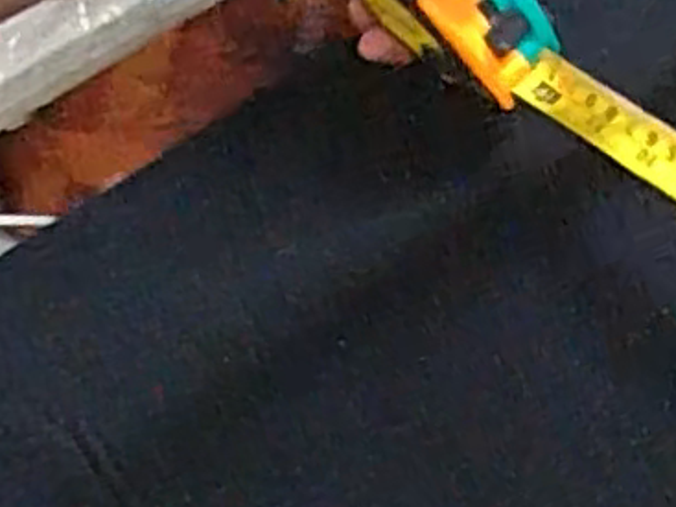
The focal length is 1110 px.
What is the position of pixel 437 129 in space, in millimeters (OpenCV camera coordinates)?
(42, -52, 471)

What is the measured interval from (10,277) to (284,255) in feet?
0.395

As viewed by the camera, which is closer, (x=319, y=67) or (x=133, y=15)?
(x=319, y=67)

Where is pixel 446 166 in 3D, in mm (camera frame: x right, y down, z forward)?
(46, -36, 467)

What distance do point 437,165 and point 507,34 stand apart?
0.067 metres

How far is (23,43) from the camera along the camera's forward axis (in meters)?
0.714

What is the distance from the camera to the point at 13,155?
81.7cm

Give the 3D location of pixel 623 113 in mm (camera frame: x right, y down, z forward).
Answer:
(110, -54, 421)

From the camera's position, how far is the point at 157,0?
28.89 inches

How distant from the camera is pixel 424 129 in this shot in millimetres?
473

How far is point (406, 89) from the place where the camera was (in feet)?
1.562

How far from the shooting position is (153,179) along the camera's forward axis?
0.510 meters

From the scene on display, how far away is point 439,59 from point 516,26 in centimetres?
4.7

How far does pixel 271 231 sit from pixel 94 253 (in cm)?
7.8

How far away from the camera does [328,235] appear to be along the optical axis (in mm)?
483

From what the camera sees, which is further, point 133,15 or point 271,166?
point 133,15

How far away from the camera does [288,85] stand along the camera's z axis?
0.502 m

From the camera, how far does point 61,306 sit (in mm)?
495

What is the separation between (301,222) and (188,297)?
58mm

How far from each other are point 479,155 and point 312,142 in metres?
0.075
